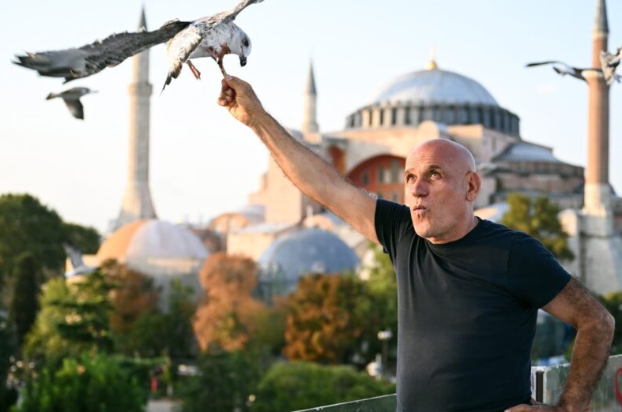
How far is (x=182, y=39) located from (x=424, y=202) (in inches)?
31.0

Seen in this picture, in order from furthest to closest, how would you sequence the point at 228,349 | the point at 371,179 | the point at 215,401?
the point at 371,179, the point at 228,349, the point at 215,401

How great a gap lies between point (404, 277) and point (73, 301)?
21524mm

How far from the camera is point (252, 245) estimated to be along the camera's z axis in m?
34.9

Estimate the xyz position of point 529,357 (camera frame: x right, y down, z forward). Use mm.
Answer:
(537, 371, 2245)

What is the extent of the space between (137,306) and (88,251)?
12024 millimetres

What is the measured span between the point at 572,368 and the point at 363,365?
818 inches

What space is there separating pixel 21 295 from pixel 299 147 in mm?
26338

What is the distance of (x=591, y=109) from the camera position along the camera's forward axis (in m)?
29.9

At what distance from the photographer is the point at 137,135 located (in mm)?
34302

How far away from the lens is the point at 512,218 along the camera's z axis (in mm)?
29473

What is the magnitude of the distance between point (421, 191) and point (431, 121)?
36.3 m

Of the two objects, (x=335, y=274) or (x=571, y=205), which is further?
(x=571, y=205)

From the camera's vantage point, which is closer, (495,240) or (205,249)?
(495,240)

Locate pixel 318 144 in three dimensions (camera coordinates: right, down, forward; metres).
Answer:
(0.30, -2.63, 39.04)

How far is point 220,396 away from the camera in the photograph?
1756cm

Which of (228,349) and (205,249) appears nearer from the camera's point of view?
(228,349)

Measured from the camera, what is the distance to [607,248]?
30897mm

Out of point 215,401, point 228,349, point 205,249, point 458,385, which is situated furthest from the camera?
point 205,249

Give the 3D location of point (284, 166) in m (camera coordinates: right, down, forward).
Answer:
(-0.07, -0.11, 2.59)

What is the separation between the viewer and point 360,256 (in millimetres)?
33712

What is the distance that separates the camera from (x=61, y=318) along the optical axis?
22.7m

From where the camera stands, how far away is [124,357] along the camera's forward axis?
22.1m
